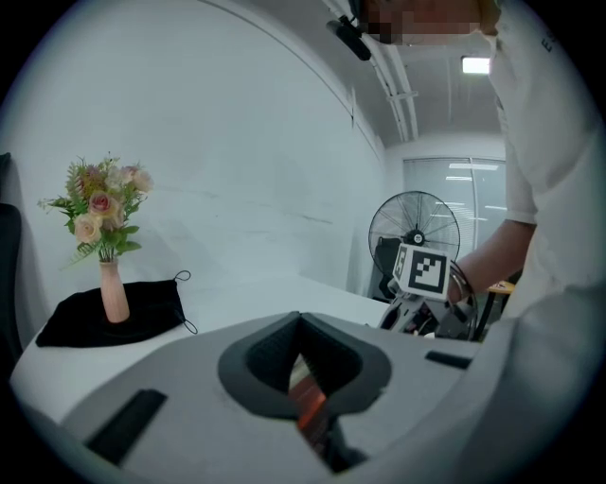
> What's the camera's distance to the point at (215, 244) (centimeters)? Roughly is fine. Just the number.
42
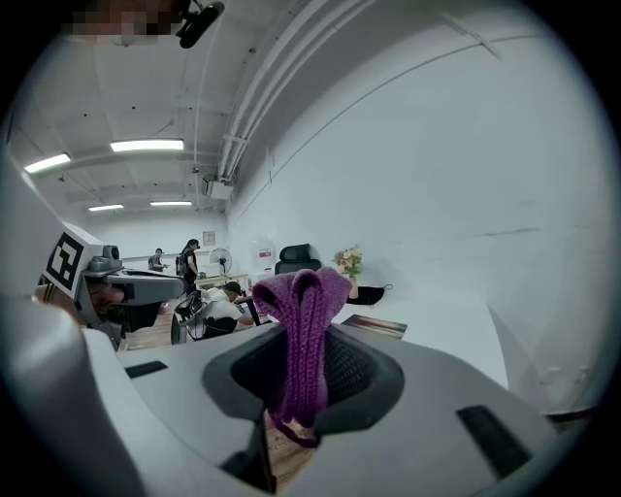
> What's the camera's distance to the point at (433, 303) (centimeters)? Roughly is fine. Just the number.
55
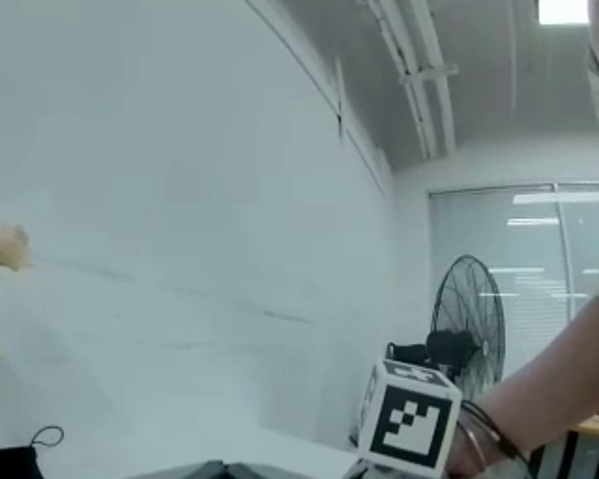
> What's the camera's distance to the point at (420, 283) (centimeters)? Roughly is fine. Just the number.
248
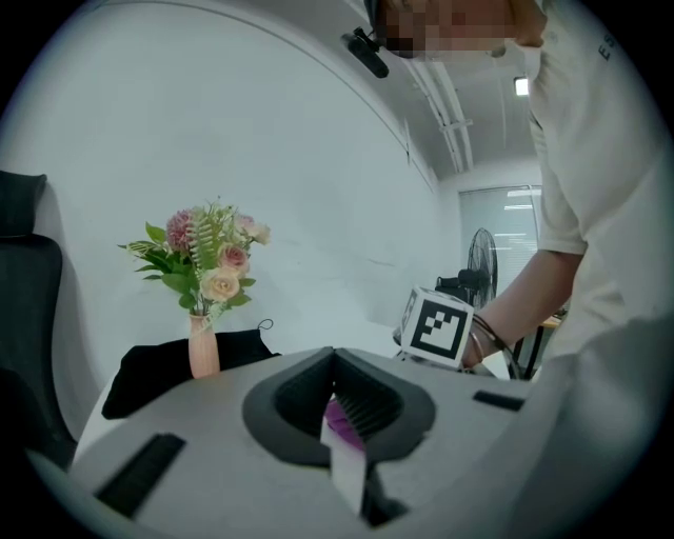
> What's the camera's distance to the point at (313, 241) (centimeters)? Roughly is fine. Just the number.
54
